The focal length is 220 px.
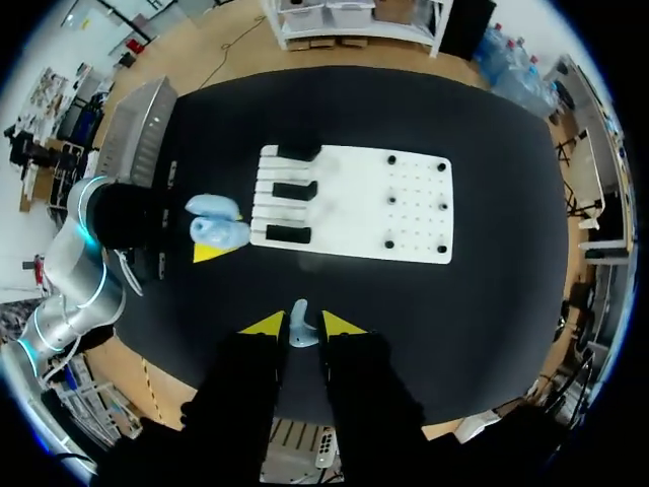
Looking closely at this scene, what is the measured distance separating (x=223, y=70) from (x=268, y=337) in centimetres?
194.2

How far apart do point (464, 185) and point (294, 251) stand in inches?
11.16

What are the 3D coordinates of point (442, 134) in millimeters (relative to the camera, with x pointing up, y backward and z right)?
(166, -272, 213)

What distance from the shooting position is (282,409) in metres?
0.296

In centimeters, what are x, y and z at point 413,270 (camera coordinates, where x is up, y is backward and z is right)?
(-4.7, -27.5, 14.3)

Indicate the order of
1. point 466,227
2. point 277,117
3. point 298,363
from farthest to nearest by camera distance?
point 277,117 → point 298,363 → point 466,227

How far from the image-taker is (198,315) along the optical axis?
32.8 cm

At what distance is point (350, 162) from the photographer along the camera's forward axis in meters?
0.290

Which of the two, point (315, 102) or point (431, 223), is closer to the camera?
point (431, 223)

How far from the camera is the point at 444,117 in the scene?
272mm

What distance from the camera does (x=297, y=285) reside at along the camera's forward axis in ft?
0.991

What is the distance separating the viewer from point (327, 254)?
0.297 meters

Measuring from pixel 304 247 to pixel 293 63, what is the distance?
4.924 feet

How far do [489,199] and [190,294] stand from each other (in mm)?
537

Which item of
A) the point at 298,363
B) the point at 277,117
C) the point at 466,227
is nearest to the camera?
the point at 466,227

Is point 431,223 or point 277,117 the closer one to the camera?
point 431,223

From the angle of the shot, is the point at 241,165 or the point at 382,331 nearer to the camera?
the point at 382,331

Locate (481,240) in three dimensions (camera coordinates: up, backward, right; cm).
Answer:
(-0.7, -25.6, 26.2)

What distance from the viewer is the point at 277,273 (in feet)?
1.008

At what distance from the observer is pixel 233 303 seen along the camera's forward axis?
0.317 meters

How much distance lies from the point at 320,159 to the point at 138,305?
0.500 meters

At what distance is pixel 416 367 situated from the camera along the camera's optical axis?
0.264m

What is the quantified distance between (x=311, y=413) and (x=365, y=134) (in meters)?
0.480
